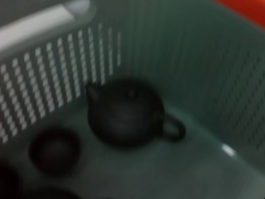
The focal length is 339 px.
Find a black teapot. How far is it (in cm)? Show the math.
Pixel: (127, 112)
Edge pixels: (88, 118), (164, 109)
Size in the image = √((164 − 88)² + (118 − 109)²) = 77 px
True size ≈ 8.0 cm
Distance from the camera = focal length × true size / size in the image = 339 × 8.0 / 77 = 35.2 cm
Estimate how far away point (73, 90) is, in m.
0.352
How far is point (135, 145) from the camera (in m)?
0.350
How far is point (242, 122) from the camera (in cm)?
35.6
